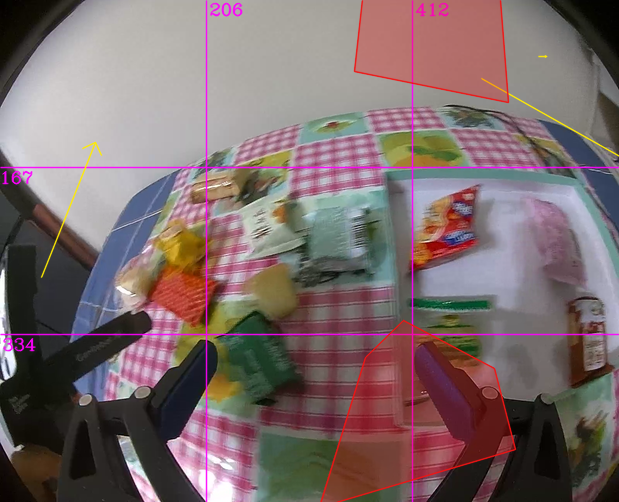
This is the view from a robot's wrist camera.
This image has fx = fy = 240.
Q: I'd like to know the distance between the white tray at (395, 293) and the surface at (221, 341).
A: Somewhere around 14.6 centimeters.
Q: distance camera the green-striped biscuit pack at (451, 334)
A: Roughly 13.9 centimeters.
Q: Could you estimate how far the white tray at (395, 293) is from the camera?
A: 16.1 centimeters.
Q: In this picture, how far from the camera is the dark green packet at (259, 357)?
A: About 17.0 centimeters.
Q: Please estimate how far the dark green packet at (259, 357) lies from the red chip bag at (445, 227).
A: They're about 16.8 centimeters apart.
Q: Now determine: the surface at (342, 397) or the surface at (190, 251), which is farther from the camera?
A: It would be the surface at (190, 251).
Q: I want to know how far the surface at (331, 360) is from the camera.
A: I'd estimate 18.0 centimeters.
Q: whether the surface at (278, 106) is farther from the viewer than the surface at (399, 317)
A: Yes
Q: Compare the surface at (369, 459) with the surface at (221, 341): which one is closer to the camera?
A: The surface at (369, 459), it seems.
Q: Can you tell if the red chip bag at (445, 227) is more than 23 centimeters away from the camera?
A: No
